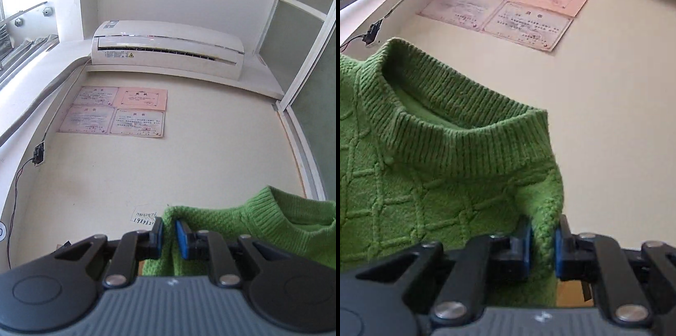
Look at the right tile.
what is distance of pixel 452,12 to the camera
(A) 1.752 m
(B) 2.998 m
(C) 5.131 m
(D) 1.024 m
(D)
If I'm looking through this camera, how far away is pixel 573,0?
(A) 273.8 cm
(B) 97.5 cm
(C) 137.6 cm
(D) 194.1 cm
(B)
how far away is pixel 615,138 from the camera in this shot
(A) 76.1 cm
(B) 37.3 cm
(A)
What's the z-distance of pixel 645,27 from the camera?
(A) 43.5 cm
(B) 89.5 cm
(B)
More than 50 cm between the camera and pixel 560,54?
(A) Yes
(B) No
(A)
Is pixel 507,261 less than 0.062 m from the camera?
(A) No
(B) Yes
(A)
